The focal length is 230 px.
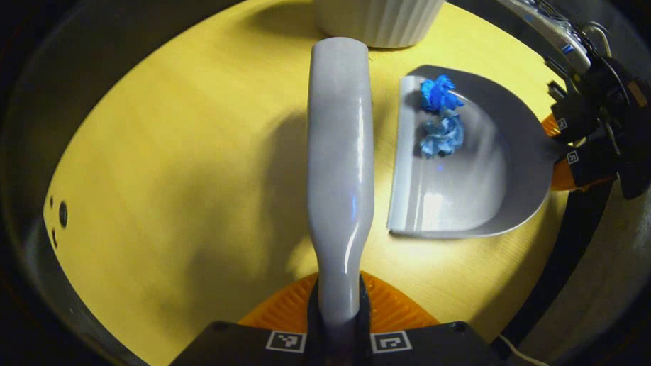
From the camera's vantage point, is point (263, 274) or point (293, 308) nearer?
point (293, 308)

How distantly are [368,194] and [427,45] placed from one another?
29.3 centimetres

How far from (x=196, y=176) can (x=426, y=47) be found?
0.340 metres

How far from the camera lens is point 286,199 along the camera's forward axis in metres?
0.194

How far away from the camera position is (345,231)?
9.0cm

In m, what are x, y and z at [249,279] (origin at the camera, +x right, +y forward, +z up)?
(-0.070, 0.181, -0.099)

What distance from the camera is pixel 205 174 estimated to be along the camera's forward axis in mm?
201

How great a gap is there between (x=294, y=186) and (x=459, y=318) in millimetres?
234

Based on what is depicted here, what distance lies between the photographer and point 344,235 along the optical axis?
0.090 m

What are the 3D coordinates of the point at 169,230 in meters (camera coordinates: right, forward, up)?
(-0.162, 0.190, -0.057)

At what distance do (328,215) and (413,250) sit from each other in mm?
138

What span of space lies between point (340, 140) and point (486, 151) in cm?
19.3

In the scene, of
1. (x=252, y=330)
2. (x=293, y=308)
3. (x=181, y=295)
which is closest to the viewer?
(x=252, y=330)

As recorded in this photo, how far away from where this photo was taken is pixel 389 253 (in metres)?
0.189

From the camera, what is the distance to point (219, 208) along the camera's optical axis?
194 mm

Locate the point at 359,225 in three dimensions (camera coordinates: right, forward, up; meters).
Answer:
(0.014, 0.091, -0.020)

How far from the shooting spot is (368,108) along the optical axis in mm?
96

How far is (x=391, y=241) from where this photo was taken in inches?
7.52

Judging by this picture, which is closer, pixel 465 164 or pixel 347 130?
pixel 347 130

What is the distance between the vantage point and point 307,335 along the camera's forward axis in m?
0.068

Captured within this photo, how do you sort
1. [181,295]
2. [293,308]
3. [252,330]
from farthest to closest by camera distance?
[181,295], [293,308], [252,330]

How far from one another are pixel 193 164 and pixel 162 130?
0.259 ft
